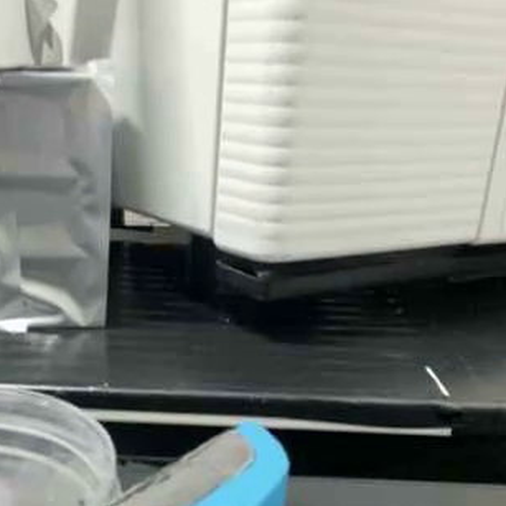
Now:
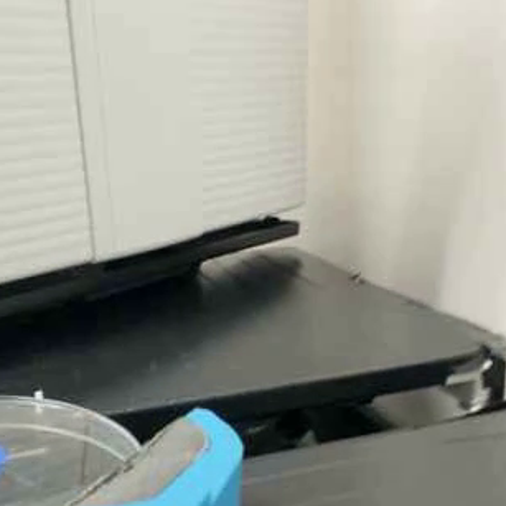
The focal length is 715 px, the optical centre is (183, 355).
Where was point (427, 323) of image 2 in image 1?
out of view
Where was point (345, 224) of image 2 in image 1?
out of view
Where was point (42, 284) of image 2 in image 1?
[417, 259]
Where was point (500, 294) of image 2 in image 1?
out of view
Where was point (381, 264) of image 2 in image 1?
out of view
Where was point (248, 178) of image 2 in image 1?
out of view
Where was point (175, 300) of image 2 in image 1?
out of view
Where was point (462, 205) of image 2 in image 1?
out of view
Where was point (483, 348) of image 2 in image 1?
out of view
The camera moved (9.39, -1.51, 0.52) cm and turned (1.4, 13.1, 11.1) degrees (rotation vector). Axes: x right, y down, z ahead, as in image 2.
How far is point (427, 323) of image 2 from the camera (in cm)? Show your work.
Match in image 1: out of view, so can't triangulate
Estimated depth: about 35.4 cm
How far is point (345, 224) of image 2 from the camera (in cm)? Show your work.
Match in image 1: out of view, so can't triangulate
Estimated depth: about 54.7 cm
